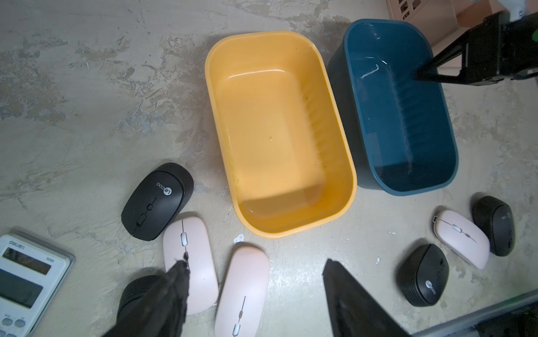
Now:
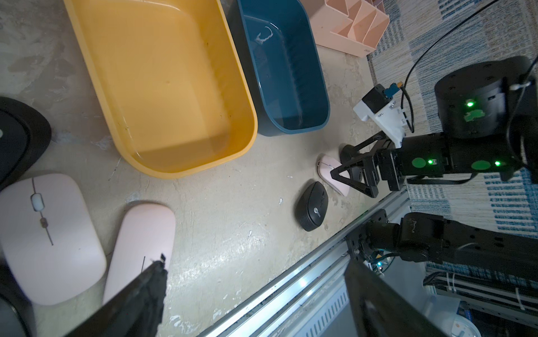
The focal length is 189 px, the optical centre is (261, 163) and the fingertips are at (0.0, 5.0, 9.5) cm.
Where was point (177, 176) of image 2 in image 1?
[275, 236]
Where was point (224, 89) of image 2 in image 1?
[320, 140]
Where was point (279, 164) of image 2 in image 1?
[378, 217]
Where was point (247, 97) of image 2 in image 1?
[347, 154]
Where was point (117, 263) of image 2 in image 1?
[225, 295]
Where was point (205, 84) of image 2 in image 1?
[302, 135]
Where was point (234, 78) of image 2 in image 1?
[332, 133]
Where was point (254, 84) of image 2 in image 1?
[354, 136]
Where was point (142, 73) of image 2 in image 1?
[251, 132]
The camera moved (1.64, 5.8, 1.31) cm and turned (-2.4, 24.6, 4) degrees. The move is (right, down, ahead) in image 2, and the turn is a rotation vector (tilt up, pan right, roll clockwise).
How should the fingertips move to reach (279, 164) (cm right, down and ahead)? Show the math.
In image 1: (378, 217)
Lens distortion: small, but non-square pixels can throw off triangulation
Depth ≈ 35.3 cm
Right of the camera = (x - centre x) * depth / focal length = (279 - 261) * 35.3 / 189 = 3.4 cm
Down from the camera = (y - centre y) * depth / focal length = (164 - 163) * 35.3 / 189 = 0.2 cm
From the fingertips = (right, down, depth) - fingertips = (3.4, 0.2, 35.3) - (0.0, 5.0, 9.5) = (3.4, -4.8, 25.8) cm
Between the fingers? no
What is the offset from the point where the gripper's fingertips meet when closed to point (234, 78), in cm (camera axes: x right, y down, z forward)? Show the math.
In image 1: (332, 133)
Lens distortion: small, but non-square pixels can throw off triangulation
Depth ≈ 26.1 cm
Right of the camera ≈ -3.7 cm
Down from the camera ≈ -11.0 cm
From the fingertips = (right, down, depth) - fingertips = (-3.7, -11.0, 26.1) - (0.0, 5.0, 9.5) = (-3.7, -16.0, 16.6) cm
Between the fingers? no
